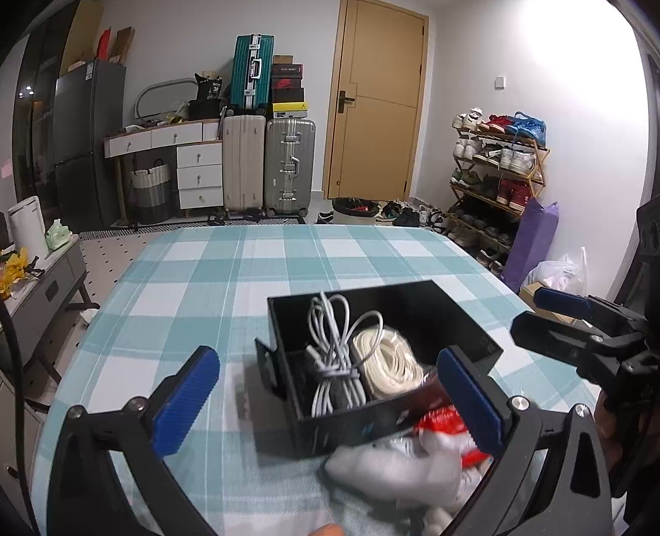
camera to the surface at x=245, y=350 distance pls
Use inches. Answer in JSON. -> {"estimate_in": 10.0}
camera to the surface at x=276, y=338 distance pls
Use inches. Answer in JSON. -> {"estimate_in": 7.0}
camera to the surface at x=433, y=474 distance pls
Use inches. Answer in JSON. -> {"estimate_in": 4.1}
camera to the surface at x=391, y=131 distance pls
Use inches. Answer in JSON. -> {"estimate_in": 87.9}
camera to the surface at x=418, y=445 distance pls
Use inches. Answer in JSON. -> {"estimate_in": 6.5}
camera to the surface at x=201, y=81 distance pls
Use inches. Answer in JSON. -> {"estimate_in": 51.7}
Where along the depth axis is the surface at x=428, y=190, counting from the camera (inches)? Answer in JSON. -> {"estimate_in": 93.4}
Give the 3D distance separating the surface at x=428, y=190 and the surface at x=418, y=445. Use inches. Answer in JSON. -> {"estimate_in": 100.6}
